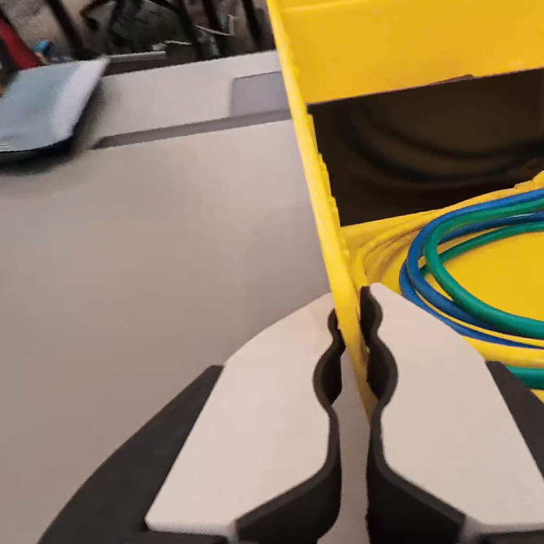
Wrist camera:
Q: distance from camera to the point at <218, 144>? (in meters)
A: 0.481 metres
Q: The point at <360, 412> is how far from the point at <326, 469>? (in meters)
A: 0.186 metres
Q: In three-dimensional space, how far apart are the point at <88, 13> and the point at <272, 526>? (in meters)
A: 3.557 metres
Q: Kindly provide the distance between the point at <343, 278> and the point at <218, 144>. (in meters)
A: 0.395 metres
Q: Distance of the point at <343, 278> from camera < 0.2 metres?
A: Yep
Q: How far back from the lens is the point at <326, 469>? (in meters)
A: 0.067 metres
